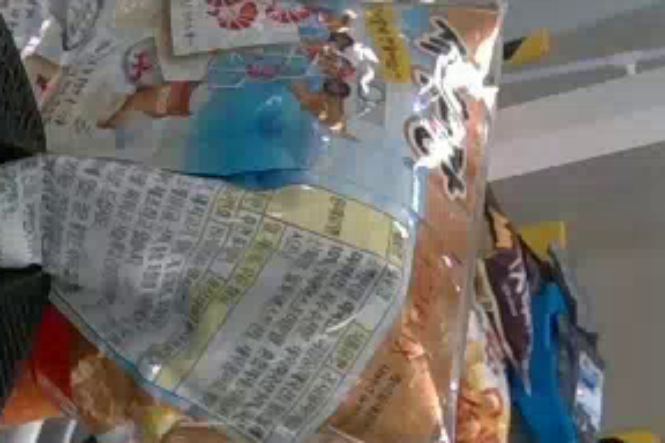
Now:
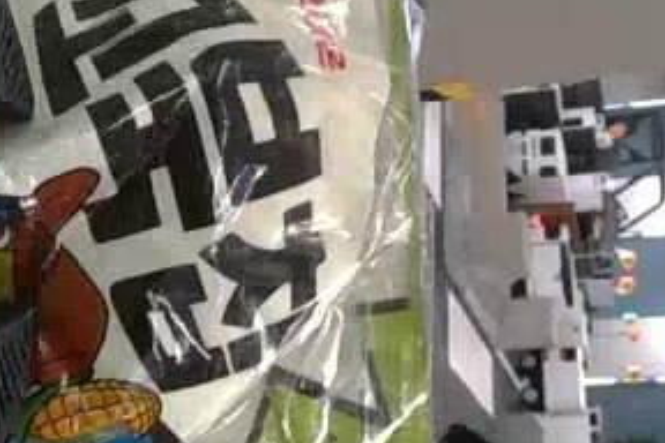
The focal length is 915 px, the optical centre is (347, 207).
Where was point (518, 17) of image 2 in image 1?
out of view
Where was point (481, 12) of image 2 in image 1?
[659, 355]
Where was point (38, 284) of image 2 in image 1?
moved
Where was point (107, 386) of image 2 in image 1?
moved
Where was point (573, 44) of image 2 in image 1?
out of view
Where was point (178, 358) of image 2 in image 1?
moved
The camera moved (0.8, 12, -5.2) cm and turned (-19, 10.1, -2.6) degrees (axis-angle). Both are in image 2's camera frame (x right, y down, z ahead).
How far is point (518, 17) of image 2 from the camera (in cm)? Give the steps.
Same point in image 1: out of view, so can't triangulate
Depth by eye ≈ 209.1 cm
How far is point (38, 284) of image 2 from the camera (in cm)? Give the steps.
Same point in image 1: it moved, so can't triangulate
Depth by eye ≈ 17.4 cm
